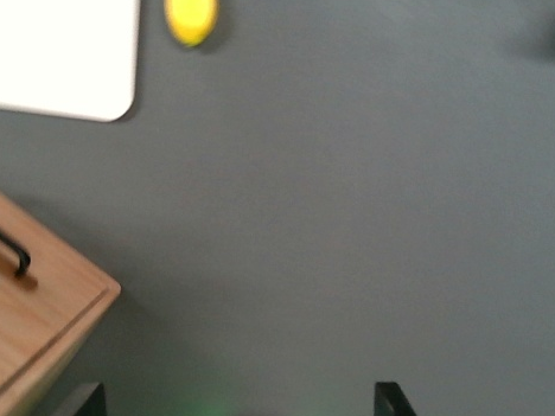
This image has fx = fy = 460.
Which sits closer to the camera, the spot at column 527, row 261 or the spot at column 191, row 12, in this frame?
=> The spot at column 191, row 12
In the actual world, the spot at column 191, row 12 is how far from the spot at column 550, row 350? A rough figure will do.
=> 68 cm
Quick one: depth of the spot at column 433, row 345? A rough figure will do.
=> 67 cm
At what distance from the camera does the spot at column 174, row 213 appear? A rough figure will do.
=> 63 cm
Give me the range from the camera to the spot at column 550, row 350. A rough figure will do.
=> 67 cm
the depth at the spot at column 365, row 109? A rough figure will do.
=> 60 cm
